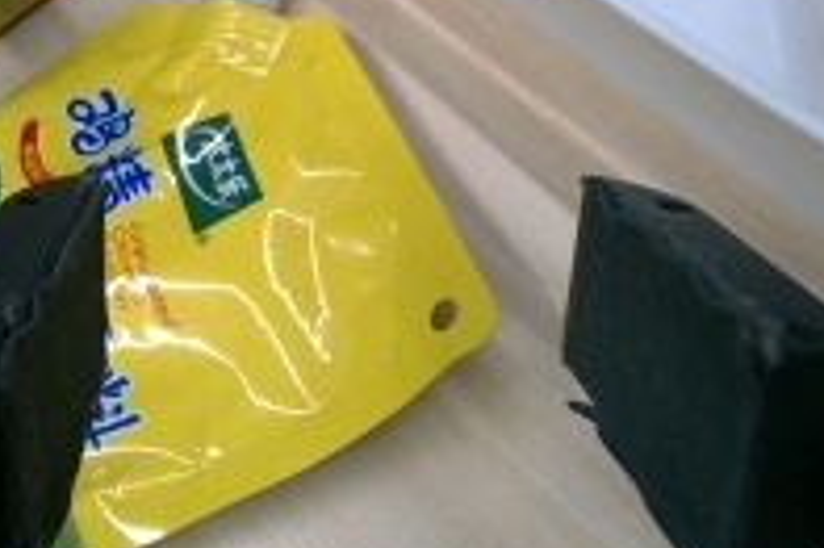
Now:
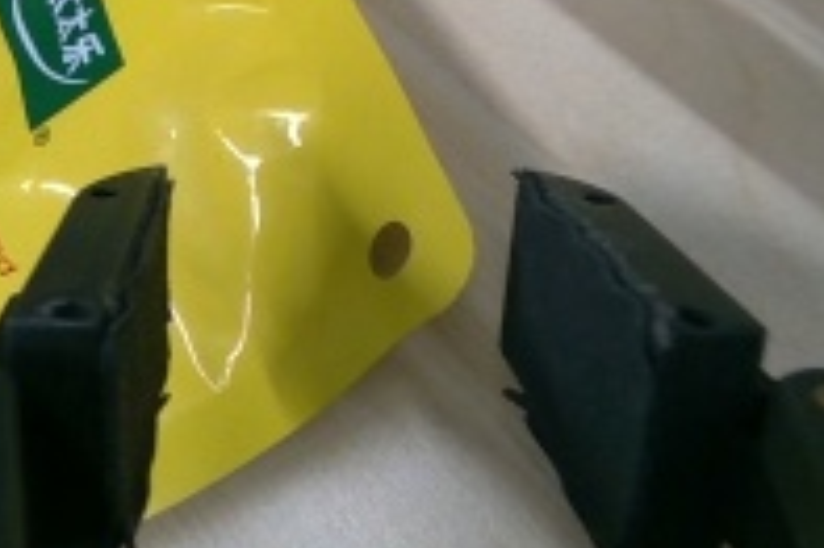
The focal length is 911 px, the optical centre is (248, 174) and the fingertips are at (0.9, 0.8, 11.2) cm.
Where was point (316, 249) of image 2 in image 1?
[393, 316]
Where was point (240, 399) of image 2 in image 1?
[334, 411]
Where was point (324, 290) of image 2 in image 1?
[397, 341]
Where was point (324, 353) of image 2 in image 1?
[390, 383]
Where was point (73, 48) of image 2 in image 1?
[225, 183]
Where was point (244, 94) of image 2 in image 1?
[345, 221]
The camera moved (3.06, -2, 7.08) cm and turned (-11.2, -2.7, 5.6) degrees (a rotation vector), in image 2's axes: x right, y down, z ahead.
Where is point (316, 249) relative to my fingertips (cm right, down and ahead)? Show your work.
Match in image 1: (393, 316)
Lens distortion: small
With the camera's turn undone = (393, 316) rotated by (11.2, 2.7, -5.6) degrees = (440, 121)
Shift in y = 121 - 249 = -128 px
Pixels from centre = 121 - 174 = -53 px
Depth = (focal length · move down - pixels from centre · move ahead) / shift = (911 · (-2) - (-53) · 7.08) / (-128) = (-1822 - (-375.24)) / (-128) = -1446.76 / (-128) = 11.3 cm
Right of the camera = (x - centre x) · depth / focal length = (316 - 248) · 11.3 / 911 = 0.8 cm
Down from the camera = (y - centre y) · depth / focal length = (249 - 174) · 11.3 / 911 = 0.9 cm
From the fingertips = (right, down, depth) - fingertips = (0.8, 0.9, 11.3) - (0.9, 0.8, 11.2) = (-0.1, 0.1, 0.1) cm
Is that point where the fingertips would close? yes
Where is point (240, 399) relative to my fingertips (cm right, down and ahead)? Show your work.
Match in image 1: (334, 411)
Lens distortion: small
With the camera's turn undone = (334, 411) rotated by (11.2, 2.7, -5.6) degrees = (388, 218)
Shift in y = 218 - 399 = -181 px
Pixels from centre = 218 - 174 = 44 px
Depth = (focal length · move down - pixels from centre · move ahead) / shift = (911 · (-2) - 44 · 7.08) / (-181) = (-1822 - 311.52) / (-181) = -2133.52 / (-181) = 11.8 cm
Right of the camera = (x - centre x) · depth / focal length = (240 - 248) · 11.8 / 911 = -0.1 cm
Down from the camera = (y - centre y) · depth / focal length = (399 - 174) · 11.8 / 911 = 2.9 cm
From the fingertips = (right, down, depth) - fingertips = (-0.1, 2.9, 11.8) - (0.9, 0.8, 11.2) = (-1.0, 2.1, 0.6) cm
Is that point where the fingertips would close? no
